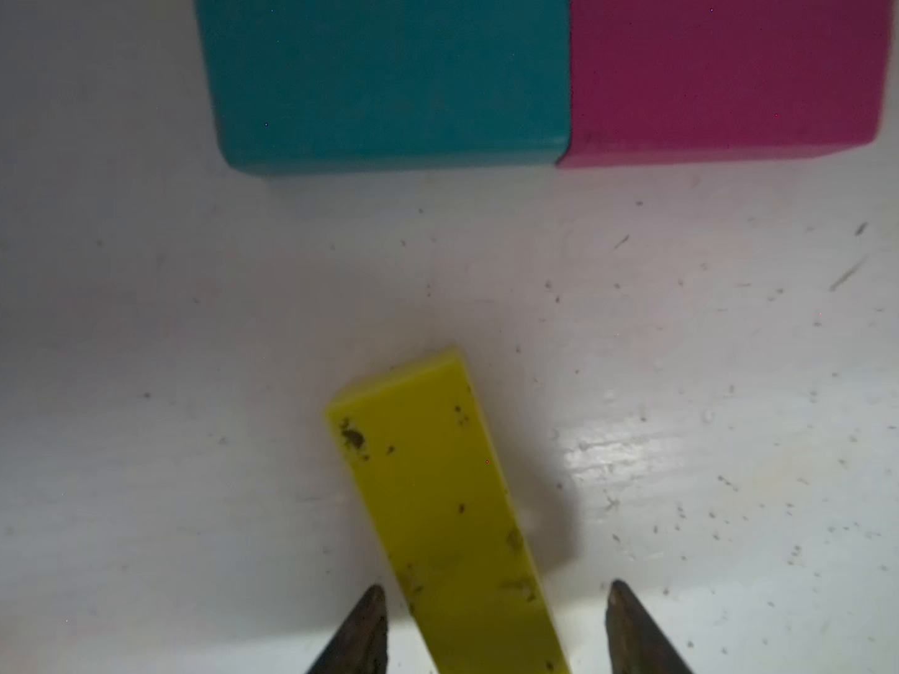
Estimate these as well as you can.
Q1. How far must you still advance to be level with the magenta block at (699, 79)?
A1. Approx. 23 mm

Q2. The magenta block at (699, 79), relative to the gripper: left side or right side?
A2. Right

